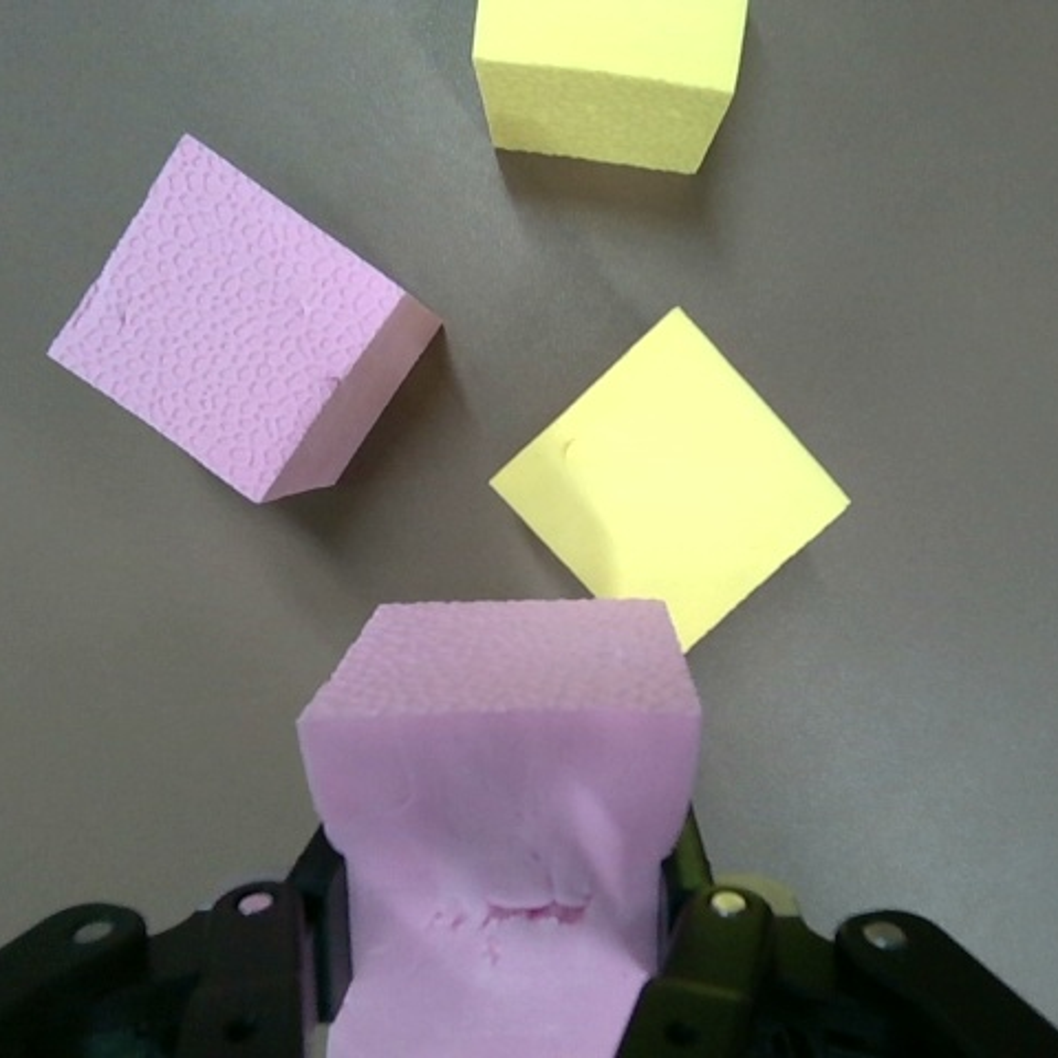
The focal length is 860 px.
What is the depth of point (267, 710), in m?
0.27
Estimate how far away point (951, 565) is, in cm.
26.4
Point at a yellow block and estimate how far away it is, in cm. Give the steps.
Position in the image: (671, 486)
Endpoints: (584, 394), (756, 583)
Apparent size = √((756 - 584)² + (583 - 394)²) = 256 px
Actual size ≈ 6.0 cm
Depth = focal length × actual size / apparent size = 860 × 6.0 / 256 = 20.2 cm
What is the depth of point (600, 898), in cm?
12.8
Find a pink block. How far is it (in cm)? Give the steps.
Position in the image: (258, 342)
Endpoints: (168, 437), (316, 229)
Apparent size = √((316 - 168)² + (437 - 229)²) = 255 px
Actual size ≈ 5.9 cm
Depth = focal length × actual size / apparent size = 860 × 5.9 / 255 = 19.9 cm
